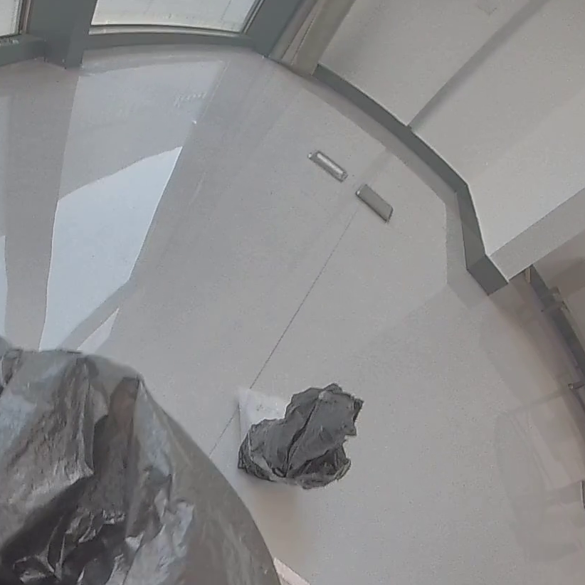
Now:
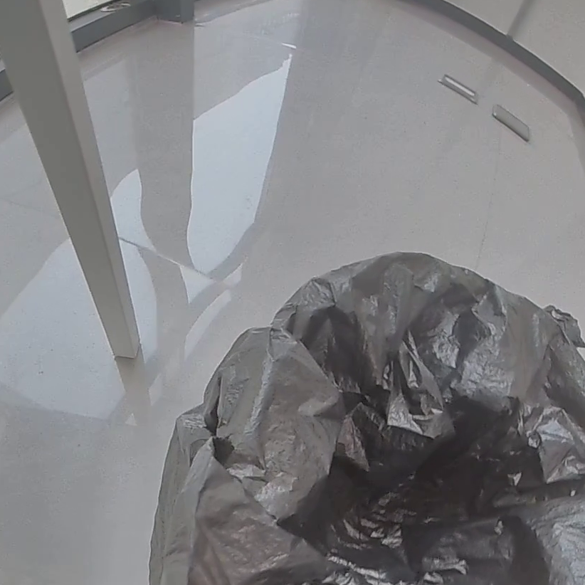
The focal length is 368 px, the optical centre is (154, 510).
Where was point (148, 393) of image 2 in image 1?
out of view
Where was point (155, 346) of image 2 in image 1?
out of view
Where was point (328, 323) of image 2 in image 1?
out of view
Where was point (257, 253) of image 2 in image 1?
[20, 320]
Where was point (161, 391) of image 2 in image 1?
out of view
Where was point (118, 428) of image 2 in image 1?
out of view
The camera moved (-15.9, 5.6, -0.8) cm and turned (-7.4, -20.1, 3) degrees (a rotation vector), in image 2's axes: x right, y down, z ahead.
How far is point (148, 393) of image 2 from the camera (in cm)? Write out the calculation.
Match in image 1: out of view, so can't triangulate
Depth by eye ~ 38.3 cm
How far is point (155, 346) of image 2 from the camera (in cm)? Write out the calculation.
Match in image 1: out of view, so can't triangulate
Depth by eye ~ 38.7 cm
